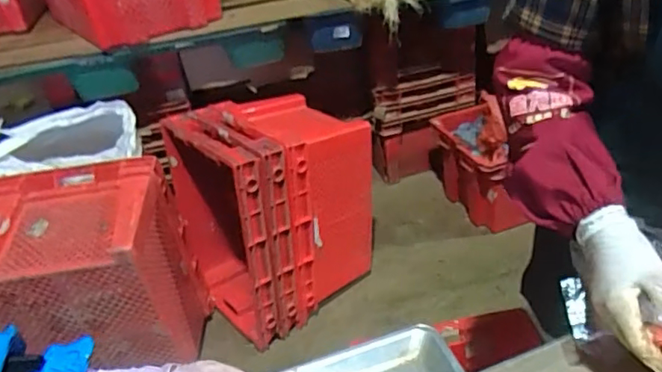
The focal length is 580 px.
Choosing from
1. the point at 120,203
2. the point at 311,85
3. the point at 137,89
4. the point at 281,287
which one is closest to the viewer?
the point at 120,203

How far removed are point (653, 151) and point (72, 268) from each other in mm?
1218

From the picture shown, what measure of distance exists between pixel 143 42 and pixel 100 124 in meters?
0.279

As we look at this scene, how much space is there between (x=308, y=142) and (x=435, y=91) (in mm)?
978

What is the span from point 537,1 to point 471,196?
157.4cm

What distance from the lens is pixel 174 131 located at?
1674mm

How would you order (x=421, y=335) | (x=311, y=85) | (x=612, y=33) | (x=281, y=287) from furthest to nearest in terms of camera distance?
(x=311, y=85)
(x=281, y=287)
(x=612, y=33)
(x=421, y=335)

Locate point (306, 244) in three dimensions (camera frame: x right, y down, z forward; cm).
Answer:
(-7.1, 17.5, 172.6)

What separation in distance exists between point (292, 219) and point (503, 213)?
0.902 m

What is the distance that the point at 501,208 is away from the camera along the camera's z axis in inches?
84.13

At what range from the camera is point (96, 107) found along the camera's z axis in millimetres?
1736

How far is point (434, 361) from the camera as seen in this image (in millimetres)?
511

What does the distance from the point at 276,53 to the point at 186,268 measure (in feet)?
2.446

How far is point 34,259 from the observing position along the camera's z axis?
54.45 inches

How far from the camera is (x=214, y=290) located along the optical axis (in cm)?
205.0

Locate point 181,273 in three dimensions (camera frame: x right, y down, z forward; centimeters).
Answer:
(-43.3, 25.5, 170.9)

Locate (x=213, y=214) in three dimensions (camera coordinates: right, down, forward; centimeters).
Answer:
(-39.5, 9.8, 197.8)

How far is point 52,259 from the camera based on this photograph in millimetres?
1379

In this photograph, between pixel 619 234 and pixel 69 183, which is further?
pixel 69 183

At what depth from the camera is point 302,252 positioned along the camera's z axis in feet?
5.696

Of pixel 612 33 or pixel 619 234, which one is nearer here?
pixel 619 234

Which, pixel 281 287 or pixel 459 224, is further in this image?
pixel 459 224

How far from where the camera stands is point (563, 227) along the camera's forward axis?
615 millimetres
